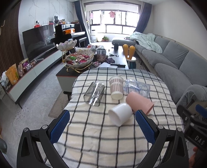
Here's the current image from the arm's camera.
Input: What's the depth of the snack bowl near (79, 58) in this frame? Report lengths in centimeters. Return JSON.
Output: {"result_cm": 68.9}
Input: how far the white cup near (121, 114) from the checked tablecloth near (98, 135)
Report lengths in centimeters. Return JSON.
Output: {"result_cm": 10.7}
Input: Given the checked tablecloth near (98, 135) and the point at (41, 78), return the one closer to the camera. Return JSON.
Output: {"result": "checked tablecloth near (98, 135)"}
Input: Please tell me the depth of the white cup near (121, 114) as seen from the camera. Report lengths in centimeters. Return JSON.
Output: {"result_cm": 22.9}
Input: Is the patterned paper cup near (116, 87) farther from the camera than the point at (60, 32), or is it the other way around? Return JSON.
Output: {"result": "point at (60, 32)"}
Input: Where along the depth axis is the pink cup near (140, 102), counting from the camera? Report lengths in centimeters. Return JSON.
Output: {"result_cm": 26.2}
